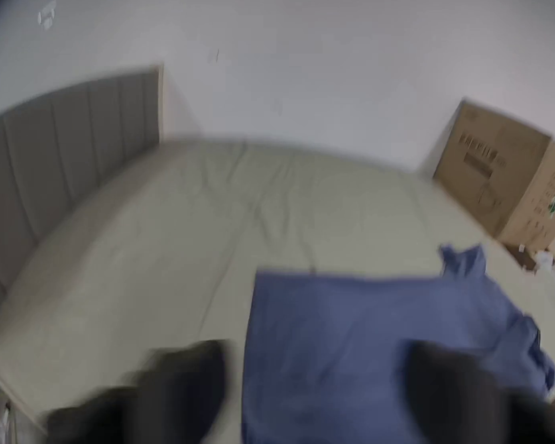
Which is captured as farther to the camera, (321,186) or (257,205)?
(321,186)

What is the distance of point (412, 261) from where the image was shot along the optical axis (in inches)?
18.12

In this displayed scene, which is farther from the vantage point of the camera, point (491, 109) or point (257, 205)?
point (491, 109)

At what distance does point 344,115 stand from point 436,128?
521 millimetres

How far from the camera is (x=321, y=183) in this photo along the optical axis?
721 millimetres

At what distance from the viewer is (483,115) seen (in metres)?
0.697

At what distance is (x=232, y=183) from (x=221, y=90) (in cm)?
60.8

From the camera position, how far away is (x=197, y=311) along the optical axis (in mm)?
319

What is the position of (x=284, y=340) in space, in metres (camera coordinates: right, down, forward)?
(0.006, 0.165, 0.287)

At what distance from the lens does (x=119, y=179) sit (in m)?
0.639

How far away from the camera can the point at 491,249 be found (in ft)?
1.840

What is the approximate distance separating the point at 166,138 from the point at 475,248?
1.348m

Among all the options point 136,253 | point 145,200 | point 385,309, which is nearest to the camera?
point 385,309

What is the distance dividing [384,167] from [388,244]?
64.3cm

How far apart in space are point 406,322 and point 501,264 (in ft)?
1.872

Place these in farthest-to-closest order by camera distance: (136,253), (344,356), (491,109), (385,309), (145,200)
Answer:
(491,109) → (145,200) → (136,253) → (385,309) → (344,356)

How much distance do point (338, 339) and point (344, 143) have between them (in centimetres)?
100.3

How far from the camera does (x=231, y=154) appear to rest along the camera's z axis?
0.855m

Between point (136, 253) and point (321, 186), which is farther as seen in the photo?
point (321, 186)

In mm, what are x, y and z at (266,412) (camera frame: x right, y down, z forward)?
(-22, 220, 203)

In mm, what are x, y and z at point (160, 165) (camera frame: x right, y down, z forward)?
(-420, -206, 736)

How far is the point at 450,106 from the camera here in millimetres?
868

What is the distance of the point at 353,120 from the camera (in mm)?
1001
